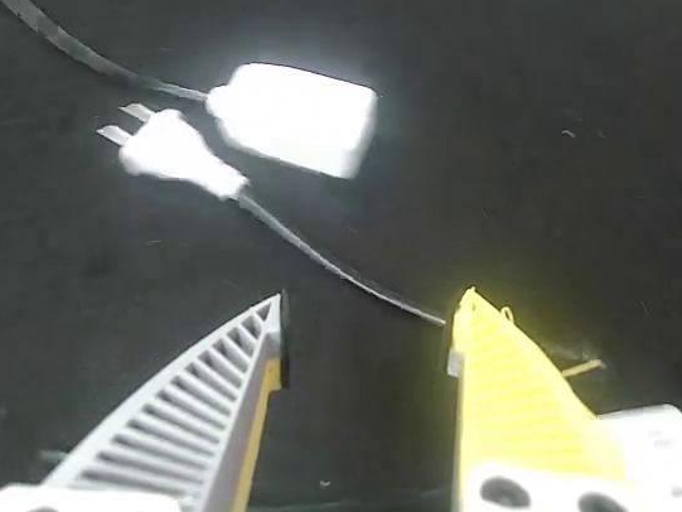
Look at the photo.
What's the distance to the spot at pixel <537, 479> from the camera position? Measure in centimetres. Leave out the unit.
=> 7.3
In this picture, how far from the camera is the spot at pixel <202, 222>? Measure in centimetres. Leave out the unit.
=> 20.6
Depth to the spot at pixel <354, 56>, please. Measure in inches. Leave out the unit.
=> 9.6
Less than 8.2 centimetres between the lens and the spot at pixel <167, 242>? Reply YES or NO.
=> NO
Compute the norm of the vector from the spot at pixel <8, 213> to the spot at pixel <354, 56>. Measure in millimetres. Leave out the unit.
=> 148
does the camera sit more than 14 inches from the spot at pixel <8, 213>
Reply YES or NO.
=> NO
